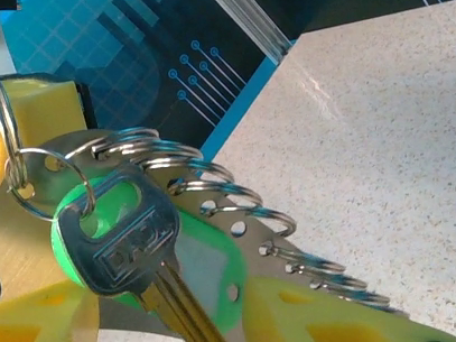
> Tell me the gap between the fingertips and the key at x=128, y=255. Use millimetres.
Approximately 15 millimetres
